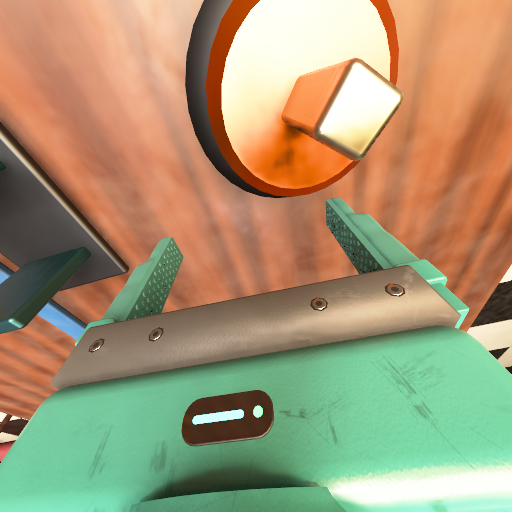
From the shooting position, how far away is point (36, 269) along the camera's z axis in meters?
0.192

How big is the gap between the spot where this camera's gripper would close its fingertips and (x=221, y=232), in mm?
77

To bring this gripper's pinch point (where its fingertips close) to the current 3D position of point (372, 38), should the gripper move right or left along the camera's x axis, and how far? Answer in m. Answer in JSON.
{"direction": "right", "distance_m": 0.057}

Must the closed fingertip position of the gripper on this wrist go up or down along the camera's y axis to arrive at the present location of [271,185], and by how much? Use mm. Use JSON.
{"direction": "up", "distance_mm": 25}

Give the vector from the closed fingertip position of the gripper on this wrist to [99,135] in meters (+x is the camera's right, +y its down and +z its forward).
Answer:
(-0.116, -0.075, 0.009)

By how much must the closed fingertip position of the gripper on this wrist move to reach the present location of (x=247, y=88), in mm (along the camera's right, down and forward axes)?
(1, -62, -52)

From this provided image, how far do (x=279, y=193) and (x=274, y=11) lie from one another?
7.9 cm

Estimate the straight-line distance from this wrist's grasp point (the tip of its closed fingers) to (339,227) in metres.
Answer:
0.062

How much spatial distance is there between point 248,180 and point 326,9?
78 millimetres

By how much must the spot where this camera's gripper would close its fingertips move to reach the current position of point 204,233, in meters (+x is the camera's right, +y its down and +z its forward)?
(-0.050, -0.005, 0.069)

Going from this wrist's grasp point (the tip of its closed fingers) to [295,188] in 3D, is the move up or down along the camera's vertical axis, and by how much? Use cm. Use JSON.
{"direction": "up", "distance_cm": 2.4}

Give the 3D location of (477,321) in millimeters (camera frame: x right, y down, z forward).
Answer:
(2003, 592, 1875)

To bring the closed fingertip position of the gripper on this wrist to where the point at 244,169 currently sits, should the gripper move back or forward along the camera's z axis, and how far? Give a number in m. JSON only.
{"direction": "back", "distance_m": 0.028}

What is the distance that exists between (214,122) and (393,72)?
92 mm

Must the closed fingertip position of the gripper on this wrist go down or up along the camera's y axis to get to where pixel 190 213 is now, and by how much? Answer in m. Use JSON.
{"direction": "up", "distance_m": 0.024}

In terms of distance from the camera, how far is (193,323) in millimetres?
64

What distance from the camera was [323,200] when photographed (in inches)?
8.16

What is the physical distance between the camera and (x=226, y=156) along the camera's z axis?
0.122 metres

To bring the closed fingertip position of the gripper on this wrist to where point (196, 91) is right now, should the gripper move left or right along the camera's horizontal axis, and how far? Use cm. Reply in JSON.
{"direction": "left", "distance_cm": 3.3}

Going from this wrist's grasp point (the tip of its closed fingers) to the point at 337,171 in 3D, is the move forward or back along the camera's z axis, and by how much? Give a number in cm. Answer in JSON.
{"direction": "back", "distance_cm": 2.5}
